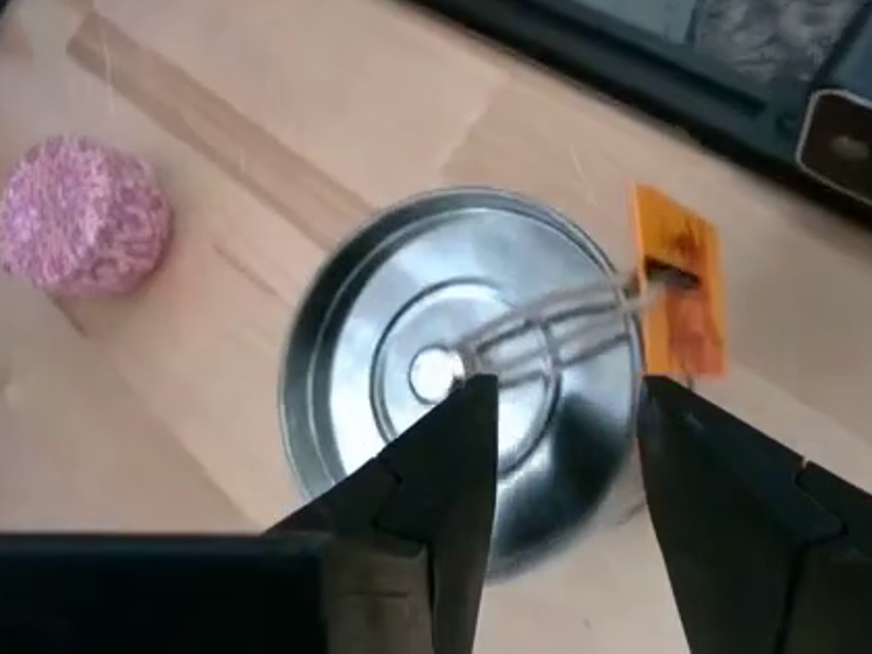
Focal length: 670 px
the pink sponge physical width: 3 inches.
camera range to the pink sponge: 10 inches.
